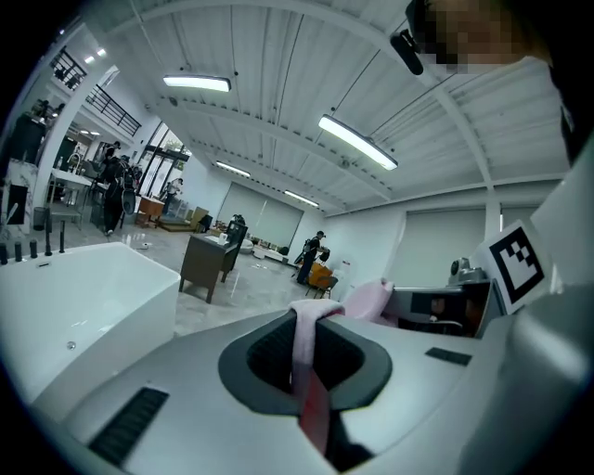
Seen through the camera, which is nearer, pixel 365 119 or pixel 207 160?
pixel 365 119

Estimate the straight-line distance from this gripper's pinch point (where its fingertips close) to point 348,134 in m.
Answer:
1.962

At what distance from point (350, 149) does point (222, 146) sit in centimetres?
345.4

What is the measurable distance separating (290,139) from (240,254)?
3.900 m

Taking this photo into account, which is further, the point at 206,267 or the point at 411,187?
the point at 411,187

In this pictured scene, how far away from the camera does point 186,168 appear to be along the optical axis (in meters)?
4.041

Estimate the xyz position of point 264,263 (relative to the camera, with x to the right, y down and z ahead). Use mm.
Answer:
(-1255, 842, 4865)

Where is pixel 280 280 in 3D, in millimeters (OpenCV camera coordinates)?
(-524, 1107, 3654)

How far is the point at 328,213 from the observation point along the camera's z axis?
16.917 feet

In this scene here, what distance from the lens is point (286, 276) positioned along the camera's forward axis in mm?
4249

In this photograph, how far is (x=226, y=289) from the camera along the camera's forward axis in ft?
6.677

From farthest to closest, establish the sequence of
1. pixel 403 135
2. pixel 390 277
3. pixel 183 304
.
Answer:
1. pixel 390 277
2. pixel 403 135
3. pixel 183 304

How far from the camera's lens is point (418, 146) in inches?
53.72

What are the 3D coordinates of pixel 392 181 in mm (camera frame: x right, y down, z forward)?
(1815, -1152, 2381)

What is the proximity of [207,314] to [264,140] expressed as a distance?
3.280 meters

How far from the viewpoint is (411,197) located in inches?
88.06

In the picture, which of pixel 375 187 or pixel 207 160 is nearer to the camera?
pixel 375 187

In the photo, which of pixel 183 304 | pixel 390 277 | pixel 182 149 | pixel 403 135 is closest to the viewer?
pixel 183 304

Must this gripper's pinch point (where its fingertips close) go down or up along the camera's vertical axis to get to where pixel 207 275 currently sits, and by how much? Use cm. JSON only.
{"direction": "down", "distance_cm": 36.8}

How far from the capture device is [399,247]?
2.549m

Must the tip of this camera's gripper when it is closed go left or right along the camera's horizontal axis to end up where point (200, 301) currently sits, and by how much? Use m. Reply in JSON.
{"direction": "left", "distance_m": 1.250}

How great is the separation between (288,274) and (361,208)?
10.081ft

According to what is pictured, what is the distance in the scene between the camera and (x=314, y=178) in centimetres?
362.8

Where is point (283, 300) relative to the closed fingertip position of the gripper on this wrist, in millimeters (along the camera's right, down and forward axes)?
(-327, 1104, 2428)

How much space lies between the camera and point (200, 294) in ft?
5.181

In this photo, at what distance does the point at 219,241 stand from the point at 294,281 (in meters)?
2.891

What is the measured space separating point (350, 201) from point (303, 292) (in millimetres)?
3050
